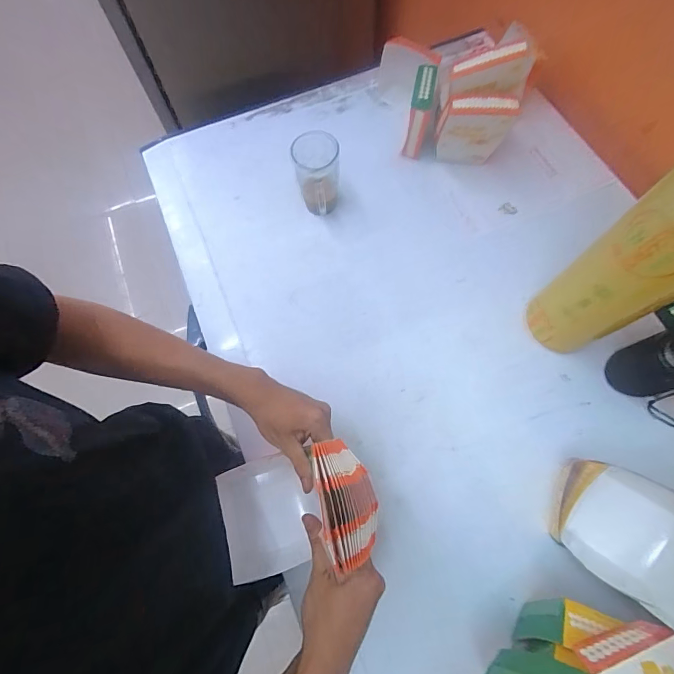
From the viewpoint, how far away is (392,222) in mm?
682

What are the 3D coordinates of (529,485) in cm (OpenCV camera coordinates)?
(27.3, 21.1, 53.1)

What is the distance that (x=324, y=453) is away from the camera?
32.9 centimetres

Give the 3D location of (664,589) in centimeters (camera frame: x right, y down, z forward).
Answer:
(36.2, 27.9, 41.2)

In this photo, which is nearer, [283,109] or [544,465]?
[544,465]

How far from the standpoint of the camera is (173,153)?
2.493 ft

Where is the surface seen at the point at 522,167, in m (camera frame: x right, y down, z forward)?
(0.355, -0.324, 0.714)

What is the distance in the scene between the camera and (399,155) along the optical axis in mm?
727

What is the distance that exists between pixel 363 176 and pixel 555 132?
0.387 m

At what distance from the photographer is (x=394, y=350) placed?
1.979 ft

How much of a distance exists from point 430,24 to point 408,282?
3.356ft

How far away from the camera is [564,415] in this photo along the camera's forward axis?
1.845 ft

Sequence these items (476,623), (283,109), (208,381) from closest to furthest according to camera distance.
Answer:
(208,381)
(476,623)
(283,109)

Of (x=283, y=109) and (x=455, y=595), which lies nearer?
(x=455, y=595)

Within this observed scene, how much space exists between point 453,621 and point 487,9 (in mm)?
1413

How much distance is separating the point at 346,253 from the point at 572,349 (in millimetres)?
393

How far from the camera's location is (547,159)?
72.3cm

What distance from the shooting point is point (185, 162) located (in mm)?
756

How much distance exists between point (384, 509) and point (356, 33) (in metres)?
1.575

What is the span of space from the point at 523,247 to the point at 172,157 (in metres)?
0.703

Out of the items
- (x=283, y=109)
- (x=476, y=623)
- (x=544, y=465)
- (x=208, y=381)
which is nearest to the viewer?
(x=208, y=381)

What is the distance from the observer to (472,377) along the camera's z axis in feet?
1.929

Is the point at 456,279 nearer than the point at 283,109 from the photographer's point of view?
Yes
